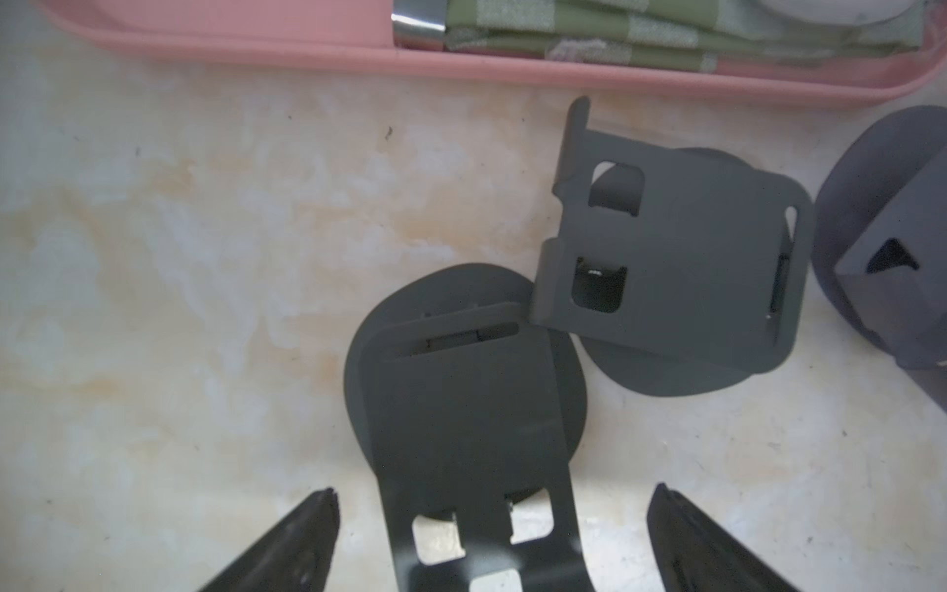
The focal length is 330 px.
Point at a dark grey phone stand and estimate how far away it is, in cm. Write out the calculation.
Position in the image: (672, 272)
Endpoints: (559, 234), (804, 283)
Size in pixels = sqrt((804 - 559)^2 + (283 - 234)^2) = 250 px
True size: about 7.7 cm
Distance from the camera = focal length * true size / size in pixels = 330 * 7.7 / 250 = 10.2 cm
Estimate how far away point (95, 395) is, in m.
0.11
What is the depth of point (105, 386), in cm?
11.3
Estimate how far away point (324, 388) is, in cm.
11.6
